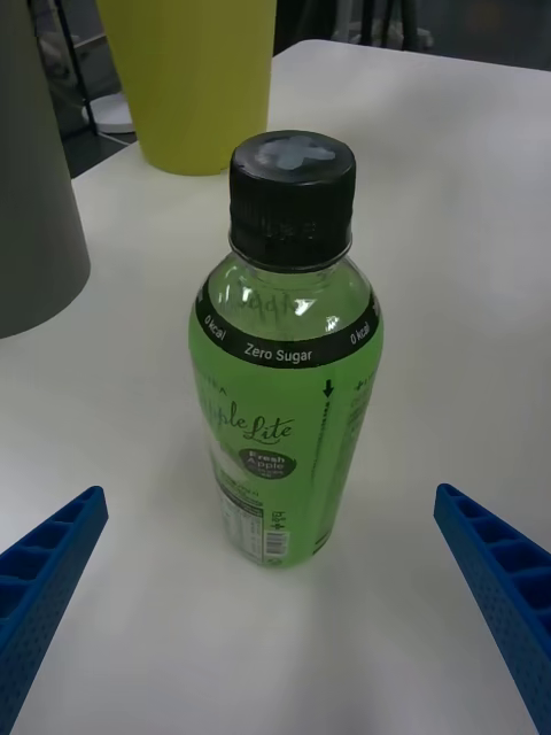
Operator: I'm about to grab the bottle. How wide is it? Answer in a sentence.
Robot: That'd be about 0.059 metres.
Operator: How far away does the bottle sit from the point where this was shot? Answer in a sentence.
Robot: The depth is 0.128 metres.
